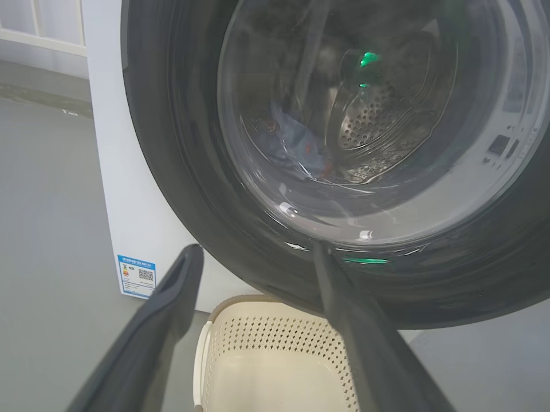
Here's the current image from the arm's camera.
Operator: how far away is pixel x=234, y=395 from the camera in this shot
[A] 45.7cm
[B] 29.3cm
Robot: [A]
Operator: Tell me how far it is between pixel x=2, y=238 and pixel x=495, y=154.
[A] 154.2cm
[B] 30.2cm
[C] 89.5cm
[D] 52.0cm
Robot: [C]
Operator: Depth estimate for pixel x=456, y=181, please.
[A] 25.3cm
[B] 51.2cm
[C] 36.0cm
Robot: [C]
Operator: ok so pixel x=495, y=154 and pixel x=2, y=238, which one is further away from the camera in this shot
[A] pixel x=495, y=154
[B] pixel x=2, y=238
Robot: [B]
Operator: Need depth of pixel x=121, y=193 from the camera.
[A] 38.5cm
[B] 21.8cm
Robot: [A]
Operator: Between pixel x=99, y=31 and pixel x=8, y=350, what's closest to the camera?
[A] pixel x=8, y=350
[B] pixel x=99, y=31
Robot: [B]
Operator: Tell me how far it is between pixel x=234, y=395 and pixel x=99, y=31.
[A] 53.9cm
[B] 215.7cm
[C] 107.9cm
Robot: [A]
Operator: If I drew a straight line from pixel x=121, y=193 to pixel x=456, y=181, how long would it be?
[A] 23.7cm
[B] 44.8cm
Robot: [B]
